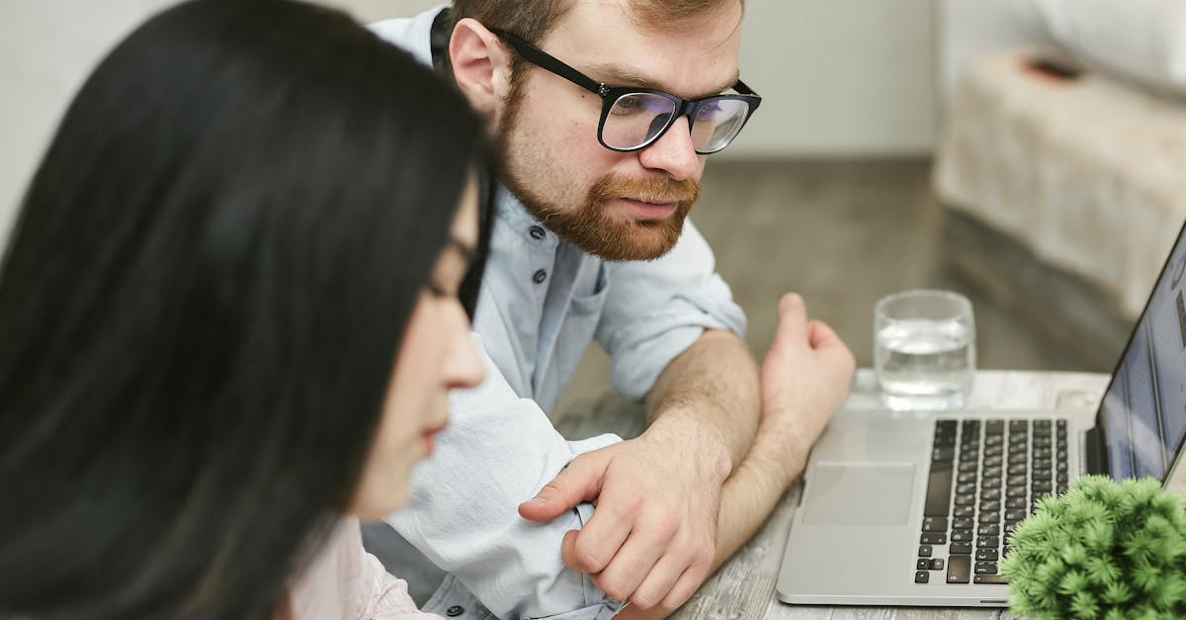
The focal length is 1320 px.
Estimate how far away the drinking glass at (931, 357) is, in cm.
129.2
